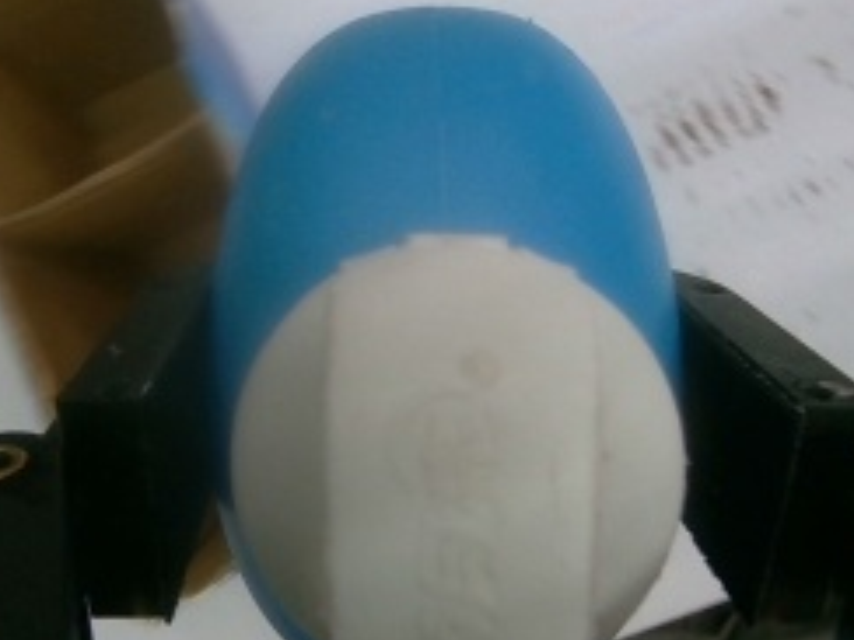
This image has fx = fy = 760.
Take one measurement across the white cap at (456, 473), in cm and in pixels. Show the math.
Physical span ≈ 4.1 cm
Endpoints: (232, 473), (680, 473)
Span in pixels = 680 − 232 = 448 px
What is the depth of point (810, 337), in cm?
40.2
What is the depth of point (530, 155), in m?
0.078
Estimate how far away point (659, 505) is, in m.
0.068
